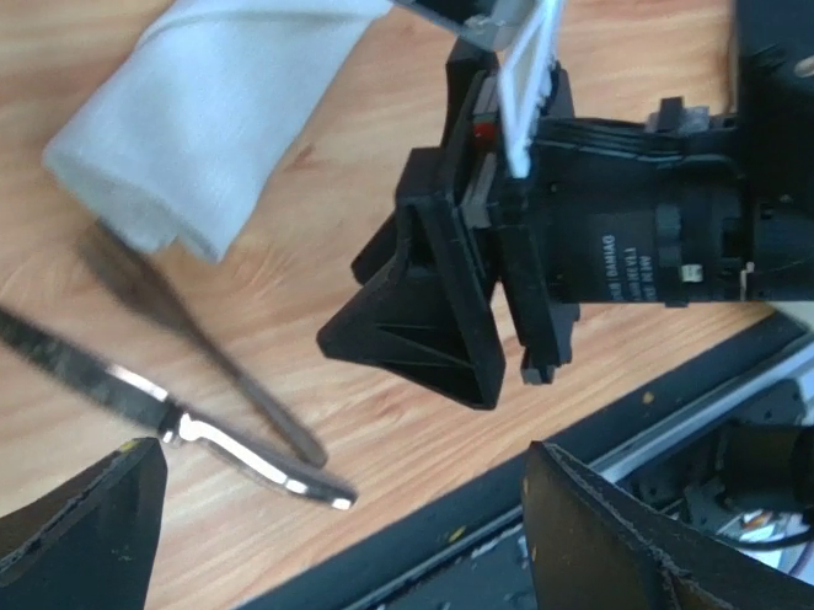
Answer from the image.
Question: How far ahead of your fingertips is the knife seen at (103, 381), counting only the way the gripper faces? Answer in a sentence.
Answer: Depth-wise, along the approach, the knife seen at (103, 381) lies in front of the fingers by 14.4 cm.

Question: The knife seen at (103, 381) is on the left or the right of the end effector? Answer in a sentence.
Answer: Aligning the TCP with the knife seen at (103, 381) requires a shift to the left.

